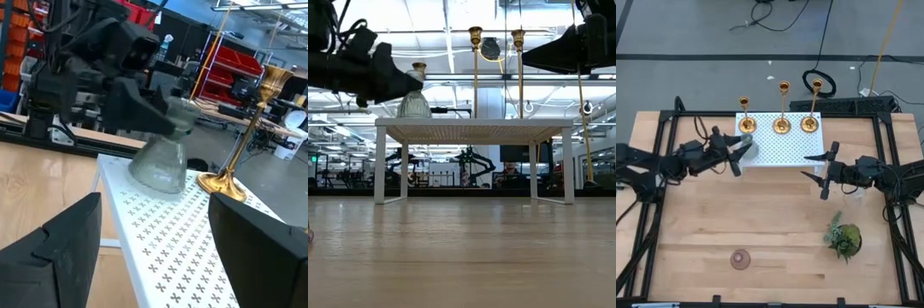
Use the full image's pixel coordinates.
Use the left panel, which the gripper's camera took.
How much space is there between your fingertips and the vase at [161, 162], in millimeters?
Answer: 198 millimetres
